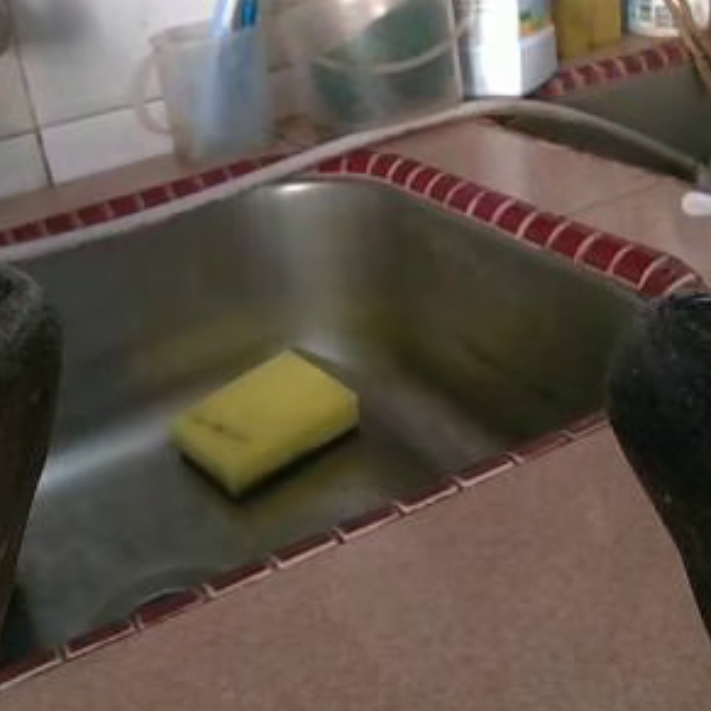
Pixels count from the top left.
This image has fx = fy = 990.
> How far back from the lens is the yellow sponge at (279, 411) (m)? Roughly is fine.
0.58m
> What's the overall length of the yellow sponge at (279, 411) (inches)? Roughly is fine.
4in
